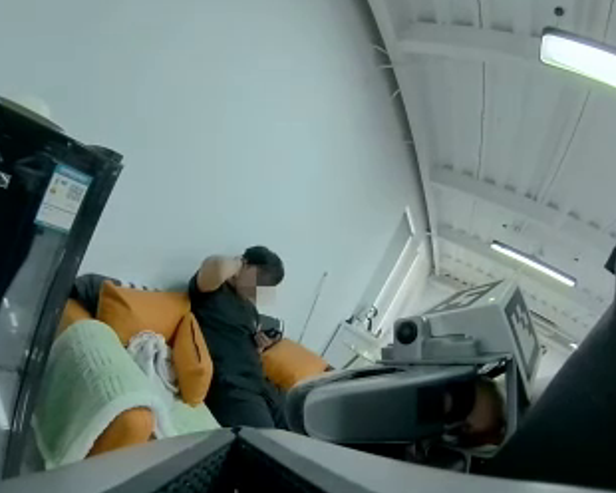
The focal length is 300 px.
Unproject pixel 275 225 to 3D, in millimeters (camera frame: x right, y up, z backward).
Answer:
(-189, 125, -1772)

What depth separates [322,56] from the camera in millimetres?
1640

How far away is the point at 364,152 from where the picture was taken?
2.371 meters

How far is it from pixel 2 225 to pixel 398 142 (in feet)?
9.886

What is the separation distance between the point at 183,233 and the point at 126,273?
0.312 metres

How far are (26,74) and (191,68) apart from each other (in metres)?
0.605

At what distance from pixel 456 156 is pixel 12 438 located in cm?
382.4

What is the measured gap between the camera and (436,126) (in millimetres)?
2887

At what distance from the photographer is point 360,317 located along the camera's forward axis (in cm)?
373.6

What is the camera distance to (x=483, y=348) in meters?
0.177

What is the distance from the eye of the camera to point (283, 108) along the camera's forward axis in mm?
1513

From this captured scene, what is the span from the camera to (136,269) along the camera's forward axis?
1087 millimetres

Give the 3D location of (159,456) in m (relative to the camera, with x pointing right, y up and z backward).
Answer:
(-0.042, -0.064, -0.070)

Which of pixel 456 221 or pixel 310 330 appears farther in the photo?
pixel 456 221

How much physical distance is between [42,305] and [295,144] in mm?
1512

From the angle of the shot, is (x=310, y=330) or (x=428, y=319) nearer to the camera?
(x=428, y=319)

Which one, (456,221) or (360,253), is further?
(456,221)

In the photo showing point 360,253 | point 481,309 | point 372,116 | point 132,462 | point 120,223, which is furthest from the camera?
point 360,253

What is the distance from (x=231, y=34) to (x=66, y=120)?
774 mm

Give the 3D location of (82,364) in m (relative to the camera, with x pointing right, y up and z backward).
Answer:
(-0.566, -0.302, -0.585)

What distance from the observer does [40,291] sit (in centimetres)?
38.5

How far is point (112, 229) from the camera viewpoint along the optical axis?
0.956 m

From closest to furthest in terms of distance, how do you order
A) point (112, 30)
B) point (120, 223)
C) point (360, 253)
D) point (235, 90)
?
point (112, 30), point (120, 223), point (235, 90), point (360, 253)
